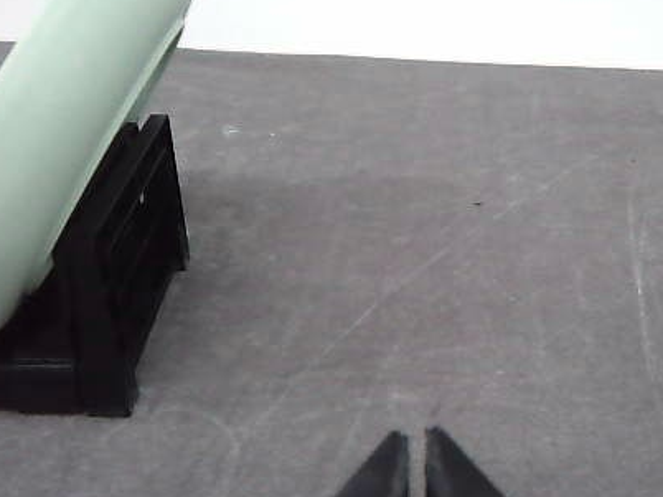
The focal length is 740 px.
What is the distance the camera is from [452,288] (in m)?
0.370

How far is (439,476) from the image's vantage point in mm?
103

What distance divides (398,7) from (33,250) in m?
0.504

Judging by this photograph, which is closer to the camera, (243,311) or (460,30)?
(243,311)

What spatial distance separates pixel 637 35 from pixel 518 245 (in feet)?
1.190

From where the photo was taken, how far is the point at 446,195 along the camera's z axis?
1.501 feet

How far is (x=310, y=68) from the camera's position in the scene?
0.667 metres

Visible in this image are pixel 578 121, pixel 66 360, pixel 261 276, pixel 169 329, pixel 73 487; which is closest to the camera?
pixel 73 487

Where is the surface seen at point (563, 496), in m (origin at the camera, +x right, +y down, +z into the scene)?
(0.082, 0.088, 0.255)

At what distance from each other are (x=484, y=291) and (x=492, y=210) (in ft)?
0.288

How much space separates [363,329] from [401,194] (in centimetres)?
14.1

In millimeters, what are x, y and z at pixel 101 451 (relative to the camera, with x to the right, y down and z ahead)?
(-83, 74, 282)

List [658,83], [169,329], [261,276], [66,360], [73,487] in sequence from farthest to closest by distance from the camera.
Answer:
[658,83]
[261,276]
[169,329]
[66,360]
[73,487]

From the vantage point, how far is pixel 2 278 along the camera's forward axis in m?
0.240

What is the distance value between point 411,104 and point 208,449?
380 mm

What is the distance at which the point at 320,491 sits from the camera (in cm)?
26.2

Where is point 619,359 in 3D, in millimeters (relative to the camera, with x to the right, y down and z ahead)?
(128, 49, 319)

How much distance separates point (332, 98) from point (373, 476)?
0.520 metres

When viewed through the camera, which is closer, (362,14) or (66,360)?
(66,360)

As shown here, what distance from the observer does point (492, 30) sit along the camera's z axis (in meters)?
0.673

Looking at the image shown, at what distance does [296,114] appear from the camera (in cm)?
57.2

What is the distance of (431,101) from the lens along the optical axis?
0.600 meters
